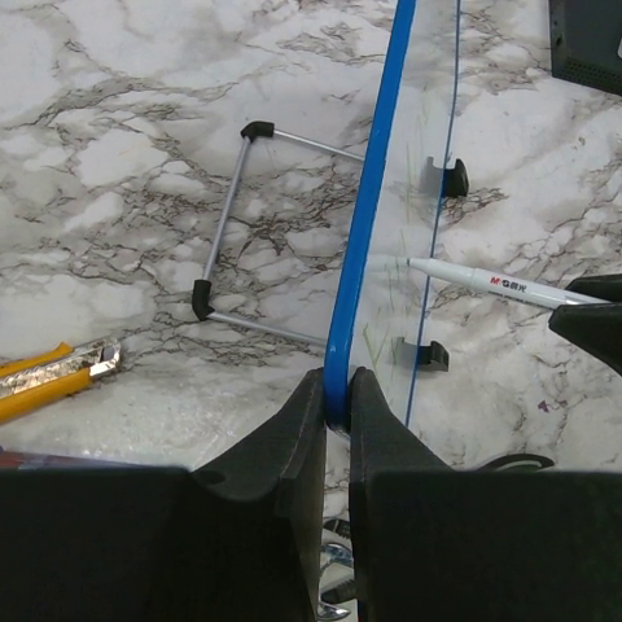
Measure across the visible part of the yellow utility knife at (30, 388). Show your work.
True span ≈ 2.9 cm
Endpoints: (19, 362), (38, 407)
Apparent span = √((38 - 19)² + (407 - 362)²) = 49 px
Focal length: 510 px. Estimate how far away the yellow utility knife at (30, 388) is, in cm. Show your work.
Depth = focal length × true span / apparent span = 510 × 2.9 / 49 = 30.2 cm
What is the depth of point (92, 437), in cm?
29.5
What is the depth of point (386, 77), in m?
0.152
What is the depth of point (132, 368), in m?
0.311
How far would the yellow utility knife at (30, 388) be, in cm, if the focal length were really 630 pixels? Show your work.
Depth = focal length × true span / apparent span = 630 × 2.9 / 49 = 37.3 cm
